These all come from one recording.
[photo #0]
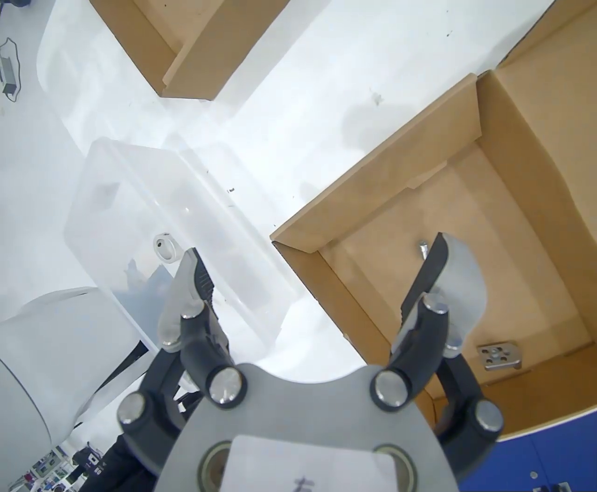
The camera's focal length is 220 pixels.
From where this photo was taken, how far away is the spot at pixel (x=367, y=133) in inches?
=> Approx. 9.2 inches
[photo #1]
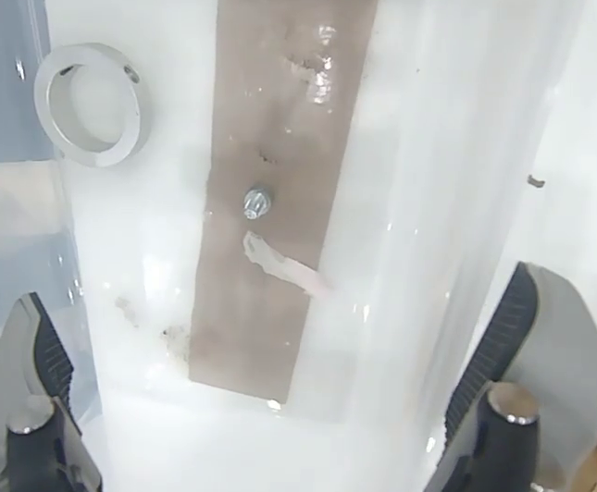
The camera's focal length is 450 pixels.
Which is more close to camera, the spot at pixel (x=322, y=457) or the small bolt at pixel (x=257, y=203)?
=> The small bolt at pixel (x=257, y=203)
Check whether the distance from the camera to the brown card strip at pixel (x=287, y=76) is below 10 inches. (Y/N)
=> Y
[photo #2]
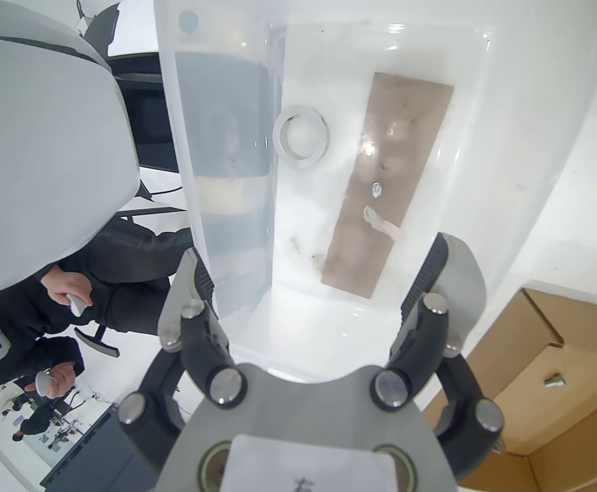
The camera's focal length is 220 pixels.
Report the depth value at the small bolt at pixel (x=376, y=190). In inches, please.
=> Approx. 8.1 inches
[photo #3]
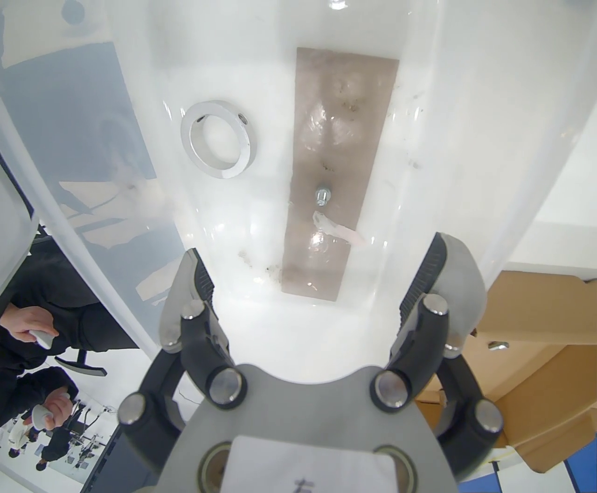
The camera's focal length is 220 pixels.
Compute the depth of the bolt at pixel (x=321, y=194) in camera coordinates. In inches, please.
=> Approx. 6.9 inches
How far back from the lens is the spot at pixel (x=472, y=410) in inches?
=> Approx. 2.5 inches
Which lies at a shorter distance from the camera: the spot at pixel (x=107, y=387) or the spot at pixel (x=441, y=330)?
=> The spot at pixel (x=441, y=330)
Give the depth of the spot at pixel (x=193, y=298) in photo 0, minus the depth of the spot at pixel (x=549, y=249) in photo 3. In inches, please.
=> -3.6 inches
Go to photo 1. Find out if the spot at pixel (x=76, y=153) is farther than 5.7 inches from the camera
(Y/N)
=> Y
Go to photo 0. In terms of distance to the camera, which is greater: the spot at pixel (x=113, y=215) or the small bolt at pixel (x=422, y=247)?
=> The spot at pixel (x=113, y=215)
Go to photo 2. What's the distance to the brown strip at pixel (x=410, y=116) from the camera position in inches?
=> Approx. 6.8 inches
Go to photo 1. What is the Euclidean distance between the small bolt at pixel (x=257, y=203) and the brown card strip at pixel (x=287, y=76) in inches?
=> Approx. 2.2 inches
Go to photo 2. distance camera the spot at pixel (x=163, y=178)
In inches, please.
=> Approx. 28.0 inches
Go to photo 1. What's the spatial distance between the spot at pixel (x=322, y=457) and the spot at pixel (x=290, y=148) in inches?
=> Approx. 8.1 inches
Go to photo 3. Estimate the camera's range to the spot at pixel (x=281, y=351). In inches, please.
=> Approx. 13.4 inches
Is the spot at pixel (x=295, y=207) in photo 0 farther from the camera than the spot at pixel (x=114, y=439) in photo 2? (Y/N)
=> N
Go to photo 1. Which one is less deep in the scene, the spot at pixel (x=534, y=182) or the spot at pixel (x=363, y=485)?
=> The spot at pixel (x=534, y=182)
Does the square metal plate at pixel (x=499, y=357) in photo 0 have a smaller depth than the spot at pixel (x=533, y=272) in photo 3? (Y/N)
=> N
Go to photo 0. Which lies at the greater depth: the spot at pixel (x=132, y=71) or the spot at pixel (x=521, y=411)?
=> The spot at pixel (x=132, y=71)
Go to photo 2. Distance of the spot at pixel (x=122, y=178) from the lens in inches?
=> Approx. 8.9 inches
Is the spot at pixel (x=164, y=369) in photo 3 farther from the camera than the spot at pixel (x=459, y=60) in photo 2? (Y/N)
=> N
